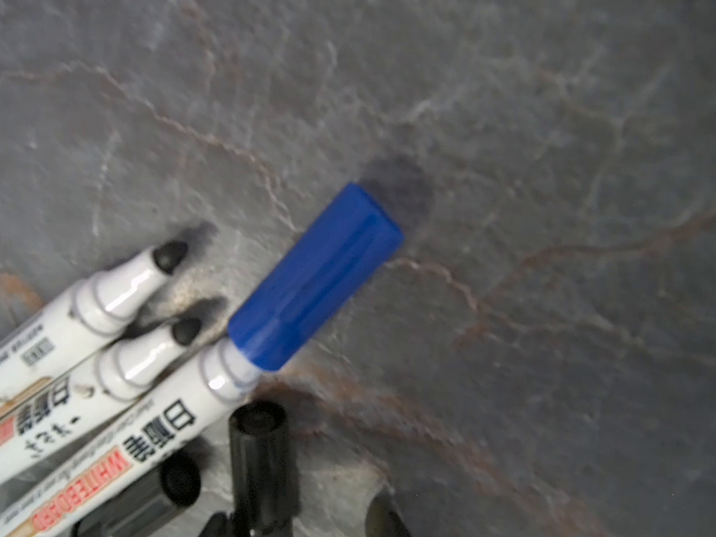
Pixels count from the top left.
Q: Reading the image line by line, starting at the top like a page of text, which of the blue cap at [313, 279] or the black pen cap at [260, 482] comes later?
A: The black pen cap
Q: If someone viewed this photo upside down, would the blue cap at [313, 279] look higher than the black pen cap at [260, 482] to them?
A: No
